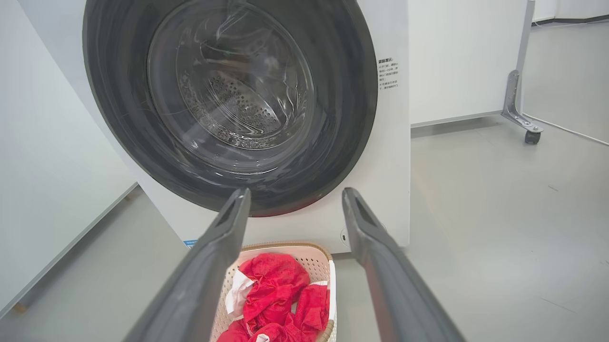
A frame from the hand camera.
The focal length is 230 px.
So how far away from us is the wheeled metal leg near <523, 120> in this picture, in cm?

~91.6 cm.

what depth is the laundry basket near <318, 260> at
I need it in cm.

~51.1 cm.

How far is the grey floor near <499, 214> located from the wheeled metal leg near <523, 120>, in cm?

~56.1 cm.

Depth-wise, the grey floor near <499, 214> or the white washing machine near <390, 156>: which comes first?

The white washing machine.

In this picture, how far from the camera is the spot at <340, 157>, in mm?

~437 mm.

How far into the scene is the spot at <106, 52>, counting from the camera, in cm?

~36.1 cm.

